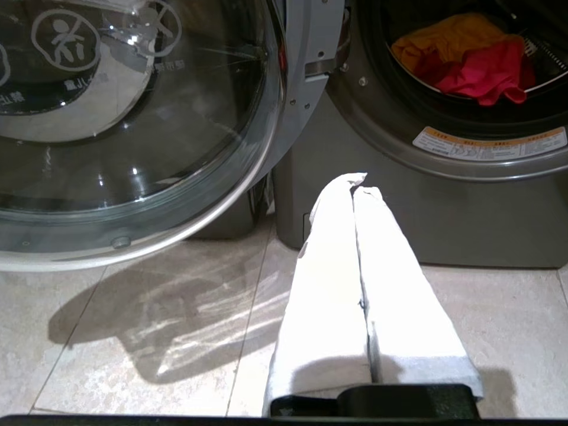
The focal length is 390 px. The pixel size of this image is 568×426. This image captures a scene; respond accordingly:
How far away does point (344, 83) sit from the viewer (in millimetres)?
562

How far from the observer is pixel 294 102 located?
0.471 meters

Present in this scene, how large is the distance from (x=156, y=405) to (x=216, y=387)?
0.344 ft

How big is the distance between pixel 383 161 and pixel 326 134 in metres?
0.107

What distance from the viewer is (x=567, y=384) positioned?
26.24 inches

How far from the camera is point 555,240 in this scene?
72.4 cm

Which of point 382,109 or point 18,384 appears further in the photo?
point 18,384

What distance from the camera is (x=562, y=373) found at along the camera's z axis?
2.232ft

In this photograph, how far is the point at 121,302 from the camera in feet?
2.653

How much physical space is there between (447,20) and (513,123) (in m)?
0.340

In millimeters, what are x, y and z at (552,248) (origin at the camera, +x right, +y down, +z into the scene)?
(555, 74, 746)

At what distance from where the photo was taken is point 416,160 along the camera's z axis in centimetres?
61.9

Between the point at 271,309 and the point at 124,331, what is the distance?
0.942 feet

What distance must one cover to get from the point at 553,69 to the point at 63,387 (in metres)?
1.112

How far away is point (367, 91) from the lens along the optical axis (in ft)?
1.863

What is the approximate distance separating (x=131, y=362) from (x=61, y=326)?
168mm

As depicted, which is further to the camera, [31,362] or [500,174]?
[31,362]

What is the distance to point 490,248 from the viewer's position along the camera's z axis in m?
0.760

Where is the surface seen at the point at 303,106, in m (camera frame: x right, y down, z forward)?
(0.026, -0.132, 0.480)

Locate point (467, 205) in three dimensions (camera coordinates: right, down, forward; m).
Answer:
(0.330, -0.015, 0.668)
